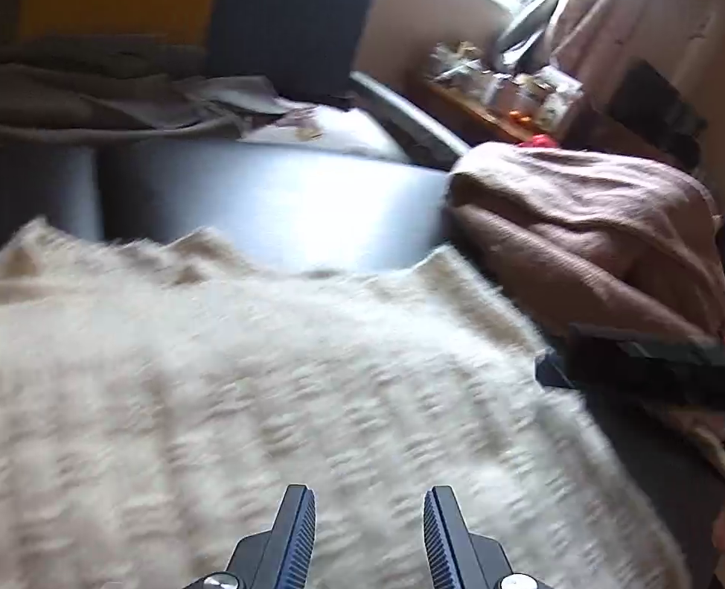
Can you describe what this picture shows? A two-fingered gripper is above a cream knitted item spread on a dark, shiny surface, with bunched pinkish-brown fabric to the right and a cluttered shelf in the background.
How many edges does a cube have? A cube has 12 edges.
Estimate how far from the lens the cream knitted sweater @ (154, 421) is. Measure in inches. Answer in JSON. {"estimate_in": 5.6}
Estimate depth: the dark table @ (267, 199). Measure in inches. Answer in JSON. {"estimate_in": 14.5}
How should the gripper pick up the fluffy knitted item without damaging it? Pinch a fold gently, without snagging the knit.
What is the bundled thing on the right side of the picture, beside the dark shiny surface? A pinkish-brown piece of fabric
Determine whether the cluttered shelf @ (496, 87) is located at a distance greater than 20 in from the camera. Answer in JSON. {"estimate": true}
